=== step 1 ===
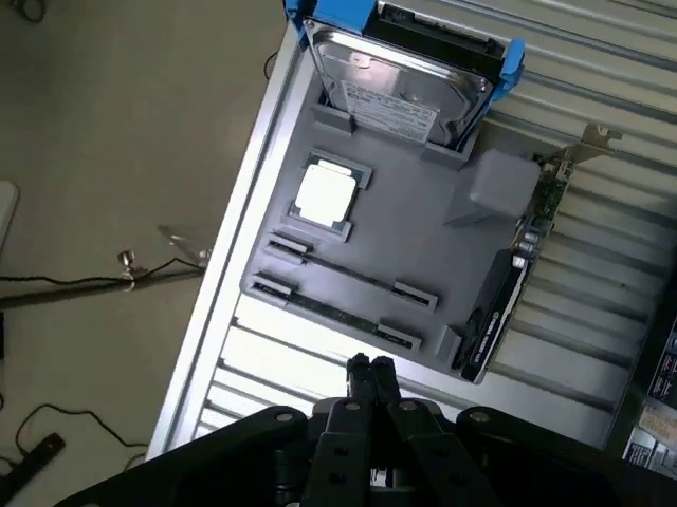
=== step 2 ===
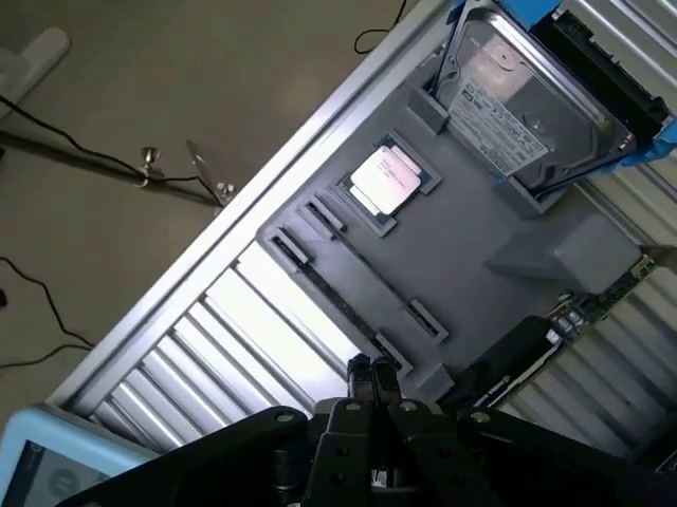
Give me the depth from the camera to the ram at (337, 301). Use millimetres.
about 327 millimeters
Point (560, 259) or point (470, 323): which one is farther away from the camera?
point (470, 323)
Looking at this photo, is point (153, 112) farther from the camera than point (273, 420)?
yes
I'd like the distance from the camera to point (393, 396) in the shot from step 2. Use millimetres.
about 127 millimeters
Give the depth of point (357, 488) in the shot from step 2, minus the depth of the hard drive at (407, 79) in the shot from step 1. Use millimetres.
-146 millimeters
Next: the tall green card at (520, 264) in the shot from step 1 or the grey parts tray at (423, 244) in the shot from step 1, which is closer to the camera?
the tall green card
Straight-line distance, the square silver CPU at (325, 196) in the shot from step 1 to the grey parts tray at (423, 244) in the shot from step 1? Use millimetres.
about 90 millimeters
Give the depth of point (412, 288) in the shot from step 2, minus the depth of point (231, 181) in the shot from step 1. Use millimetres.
-869 millimeters
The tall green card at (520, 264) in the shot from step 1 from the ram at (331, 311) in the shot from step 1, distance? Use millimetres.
about 150 millimeters
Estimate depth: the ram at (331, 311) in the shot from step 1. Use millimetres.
about 345 millimeters
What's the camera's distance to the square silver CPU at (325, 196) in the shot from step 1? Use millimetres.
about 339 millimeters
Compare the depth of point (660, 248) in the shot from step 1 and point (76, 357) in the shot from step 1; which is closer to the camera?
point (660, 248) in the shot from step 1
